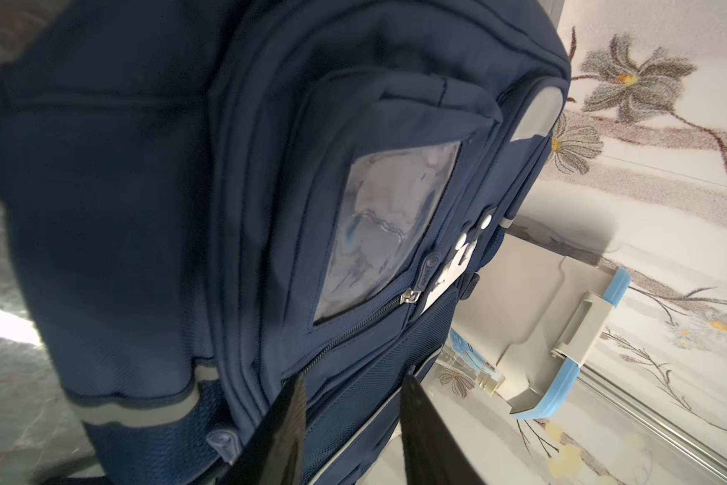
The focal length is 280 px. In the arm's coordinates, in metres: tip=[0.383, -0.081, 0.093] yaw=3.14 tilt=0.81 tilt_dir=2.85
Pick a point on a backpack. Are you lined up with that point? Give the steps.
Backpack: pixel (331, 228)
Where the gripper would land, going straight down: (286, 325)
Offset right in the image ≈ 0.023 m
Offset up in the image ≈ 0.036 m
Image right, in the arm's axes = (cos(yaw), sin(yaw)) = (cos(3.14), sin(3.14)) = (-1.000, 0.002)
Image up, in the arm's axes = (-sin(yaw), cos(yaw)) = (-0.002, -1.000)
Move = offset right × image right + offset up × image up = 0.023 × (-1.000, 0.002) + 0.036 × (-0.002, -1.000) = (-0.023, -0.036) m
Goal = tip + move = (0.383, -0.081) + (-0.023, -0.036) = (0.360, -0.117) m
Length of the move = √((-0.023)² + (-0.036)²) = 0.043 m
Lined up (within 0.02 m)? 0.043 ≥ 0.02, so no
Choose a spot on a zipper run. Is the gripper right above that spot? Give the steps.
Zipper run: pixel (409, 297)
Where the gripper would land, going straight down: (286, 325)
Offset right in the image ≈ 0.090 m
Offset up in the image ≈ -0.058 m, ignoring height (the point only appears above the landing spot because of the viewpoint)
Image right, in the arm's axes = (cos(yaw), sin(yaw)) = (cos(3.14), sin(3.14)) = (-1.000, 0.002)
Image up, in the arm's axes = (-sin(yaw), cos(yaw)) = (-0.002, -1.000)
Move = offset right × image right + offset up × image up = 0.090 × (-1.000, 0.002) + (-0.058) × (-0.002, -1.000) = (-0.090, 0.058) m
Goal = tip + move = (0.383, -0.081) + (-0.090, 0.058) = (0.293, -0.023) m
Length of the move = √((-0.090)² + 0.058²) = 0.107 m
Lined up (within 0.02 m)? 0.107 ≥ 0.02, so no
